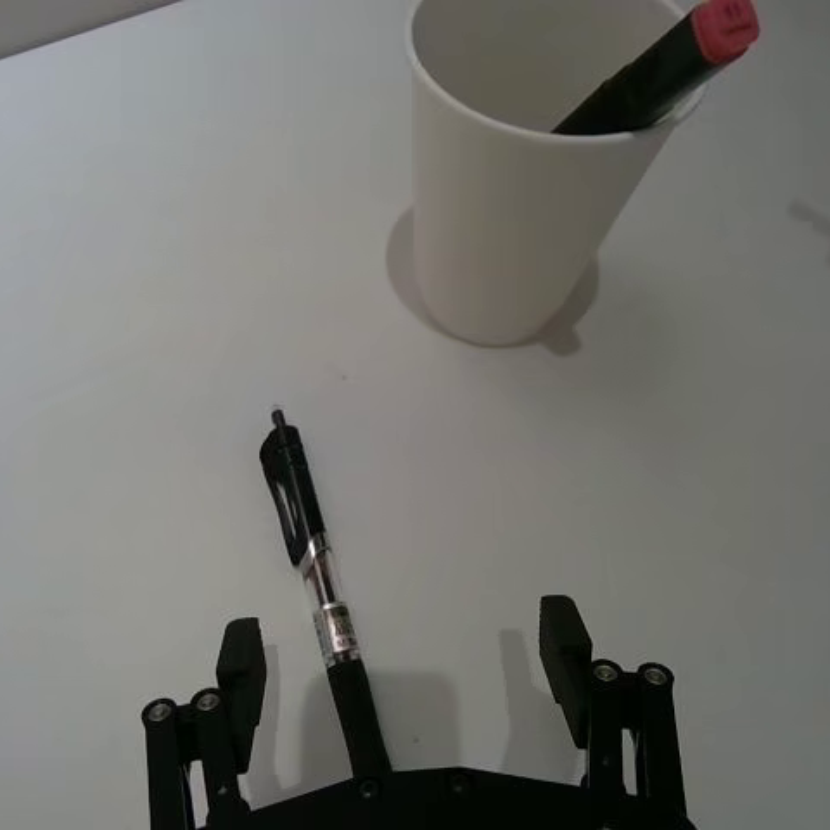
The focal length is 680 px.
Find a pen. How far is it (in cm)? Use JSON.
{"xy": [713, 35], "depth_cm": 14.4}
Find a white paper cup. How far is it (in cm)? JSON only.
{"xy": [517, 206], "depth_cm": 19.8}
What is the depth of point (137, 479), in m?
0.24
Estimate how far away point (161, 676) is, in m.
0.21
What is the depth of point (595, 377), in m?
0.28
